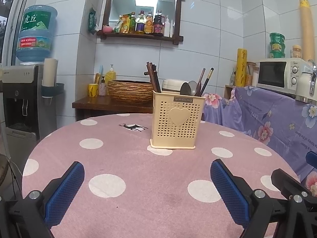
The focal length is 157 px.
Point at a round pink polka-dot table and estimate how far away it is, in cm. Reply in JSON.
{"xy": [137, 191], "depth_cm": 26.0}
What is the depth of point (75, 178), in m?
0.092
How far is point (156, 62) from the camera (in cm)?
137.3
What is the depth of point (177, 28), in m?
1.258
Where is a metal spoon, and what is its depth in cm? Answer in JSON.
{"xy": [189, 89], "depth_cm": 45.2}
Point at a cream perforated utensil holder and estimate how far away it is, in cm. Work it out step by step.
Position in the image: (177, 123)
Endpoints: (152, 119), (200, 123)
Apparent size = sqrt((200 - 152)**2 + (123 - 119)**2) = 48 px
True size ~ 13.6 cm
Distance = focal length * true size / apparent size = 157 * 13.6 / 48 = 44.5 cm
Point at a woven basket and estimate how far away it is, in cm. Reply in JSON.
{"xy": [130, 90], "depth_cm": 99.9}
